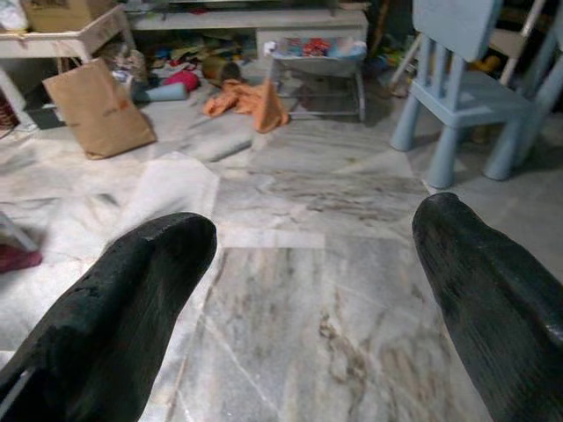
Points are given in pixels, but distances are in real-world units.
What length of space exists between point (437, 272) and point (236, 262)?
0.992 meters

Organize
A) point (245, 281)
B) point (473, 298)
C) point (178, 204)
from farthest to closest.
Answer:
1. point (178, 204)
2. point (245, 281)
3. point (473, 298)

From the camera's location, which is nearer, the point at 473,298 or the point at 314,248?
the point at 473,298

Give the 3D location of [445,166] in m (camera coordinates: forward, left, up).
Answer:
(1.210, -0.563, 0.138)

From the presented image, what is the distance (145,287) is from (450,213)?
7.1 cm

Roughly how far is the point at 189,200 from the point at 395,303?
0.757 meters

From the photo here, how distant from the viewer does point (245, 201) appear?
4.102 ft

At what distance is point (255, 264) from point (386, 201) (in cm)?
50.4

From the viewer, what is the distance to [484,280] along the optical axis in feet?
0.229

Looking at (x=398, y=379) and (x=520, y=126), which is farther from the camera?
(x=520, y=126)

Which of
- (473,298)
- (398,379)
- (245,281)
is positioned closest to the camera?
(473,298)

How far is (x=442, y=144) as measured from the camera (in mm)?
1182

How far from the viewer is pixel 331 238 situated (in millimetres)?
1112

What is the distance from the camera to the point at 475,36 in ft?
3.036

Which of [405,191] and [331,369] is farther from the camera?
[405,191]

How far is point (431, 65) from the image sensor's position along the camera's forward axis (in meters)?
1.223

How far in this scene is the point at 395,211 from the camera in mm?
1190

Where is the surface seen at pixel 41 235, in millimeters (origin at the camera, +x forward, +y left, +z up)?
(1178, 777, -91)

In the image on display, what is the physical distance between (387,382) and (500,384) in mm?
850

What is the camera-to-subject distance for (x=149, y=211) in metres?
1.237

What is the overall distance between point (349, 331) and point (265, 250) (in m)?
0.343

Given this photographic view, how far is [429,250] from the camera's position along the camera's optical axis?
0.094m

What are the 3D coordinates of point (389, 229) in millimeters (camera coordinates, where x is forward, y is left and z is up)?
(1132, -347, -68)
